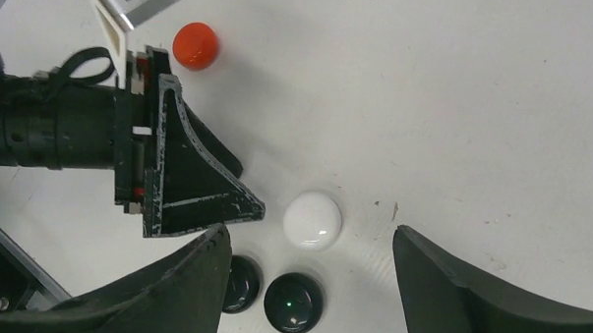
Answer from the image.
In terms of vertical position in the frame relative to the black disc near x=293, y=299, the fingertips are further up.
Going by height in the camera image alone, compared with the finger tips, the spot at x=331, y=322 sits lower.
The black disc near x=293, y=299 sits 16.7 centimetres from the gripper's fingertips.
